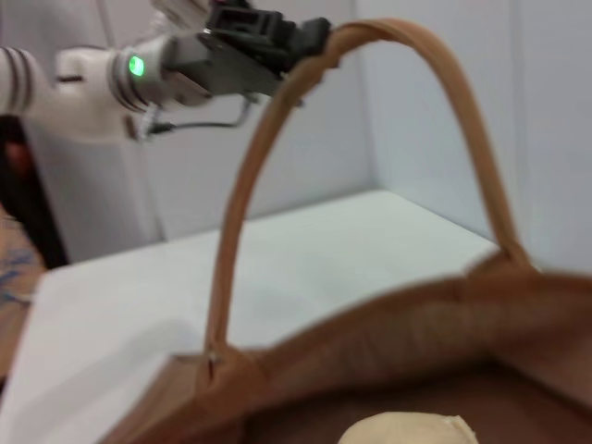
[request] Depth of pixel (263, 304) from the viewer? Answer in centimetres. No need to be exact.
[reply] 64 cm.
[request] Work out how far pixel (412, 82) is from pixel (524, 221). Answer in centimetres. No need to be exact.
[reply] 28 cm.
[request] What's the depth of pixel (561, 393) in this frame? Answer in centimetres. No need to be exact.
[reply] 39 cm.
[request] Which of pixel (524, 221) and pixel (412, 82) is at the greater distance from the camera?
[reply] Pixel (412, 82).
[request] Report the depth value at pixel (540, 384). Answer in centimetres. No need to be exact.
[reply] 41 cm.
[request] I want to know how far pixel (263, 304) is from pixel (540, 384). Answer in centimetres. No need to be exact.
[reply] 32 cm.
